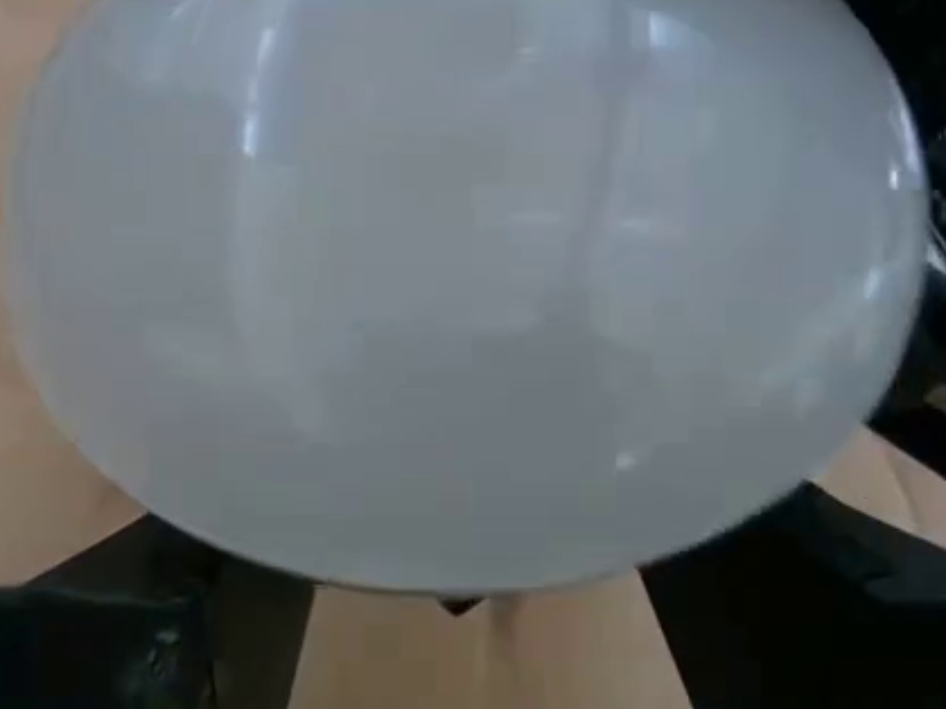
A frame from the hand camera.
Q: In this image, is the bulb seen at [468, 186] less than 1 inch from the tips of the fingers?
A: No.
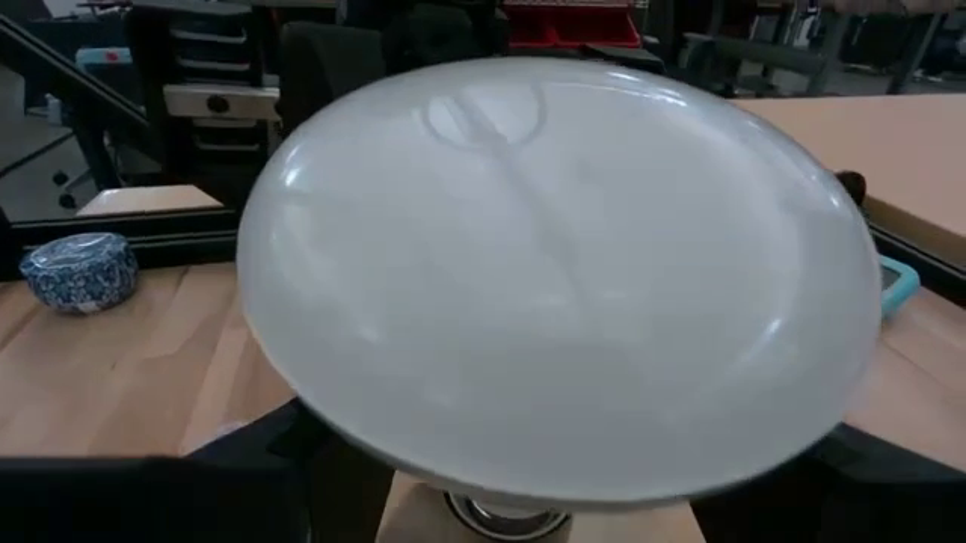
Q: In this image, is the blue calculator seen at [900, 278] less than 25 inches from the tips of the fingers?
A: Yes.
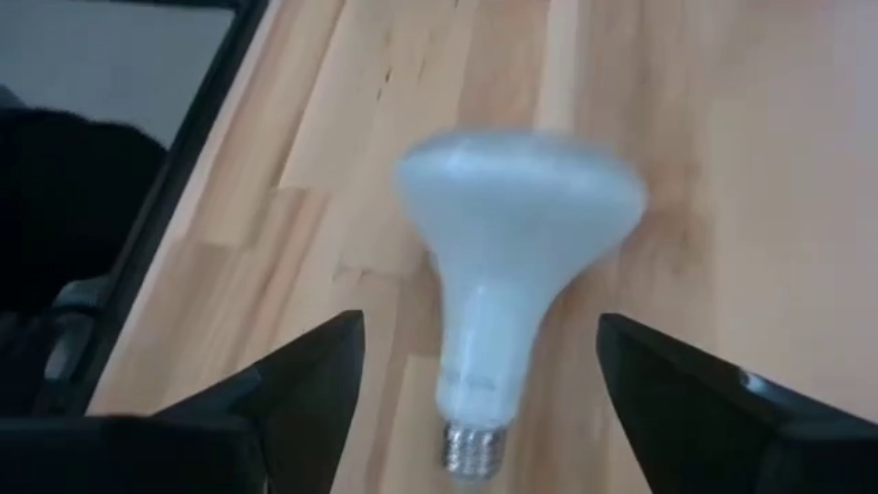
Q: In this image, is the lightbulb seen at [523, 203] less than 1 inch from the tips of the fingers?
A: No.
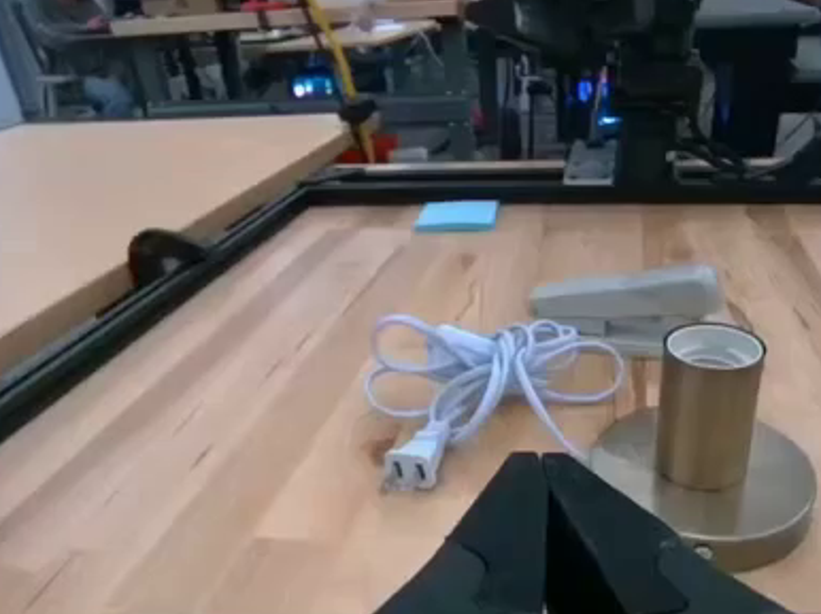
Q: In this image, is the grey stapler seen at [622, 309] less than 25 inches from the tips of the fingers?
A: Yes.
